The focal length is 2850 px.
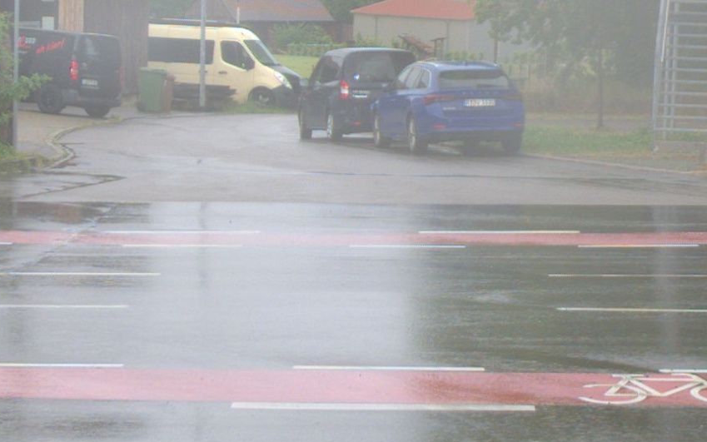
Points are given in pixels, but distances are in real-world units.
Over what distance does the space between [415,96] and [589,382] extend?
31425 millimetres

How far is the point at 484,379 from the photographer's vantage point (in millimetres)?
15645

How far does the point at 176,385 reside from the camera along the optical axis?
50.2 ft

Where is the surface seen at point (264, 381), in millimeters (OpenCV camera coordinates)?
(-490, 878, 15692)

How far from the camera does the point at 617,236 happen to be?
2632 cm

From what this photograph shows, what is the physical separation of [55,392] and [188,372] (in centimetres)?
110

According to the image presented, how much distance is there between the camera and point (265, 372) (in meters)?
16.0

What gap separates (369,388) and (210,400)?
3.52ft

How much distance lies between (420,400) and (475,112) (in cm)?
2992

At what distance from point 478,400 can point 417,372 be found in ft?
3.41

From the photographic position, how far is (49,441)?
12.1m

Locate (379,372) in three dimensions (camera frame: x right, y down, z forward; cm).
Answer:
(14, 84, 1599)

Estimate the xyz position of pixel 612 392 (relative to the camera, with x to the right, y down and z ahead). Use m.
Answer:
(1.37, 0.90, 15.19)

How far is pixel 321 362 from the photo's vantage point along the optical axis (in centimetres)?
1620

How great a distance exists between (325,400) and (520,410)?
3.72 ft

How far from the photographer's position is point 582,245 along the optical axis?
2544 cm

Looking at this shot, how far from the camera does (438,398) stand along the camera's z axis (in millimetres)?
14871

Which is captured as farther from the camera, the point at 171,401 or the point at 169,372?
the point at 169,372

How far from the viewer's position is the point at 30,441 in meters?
12.2
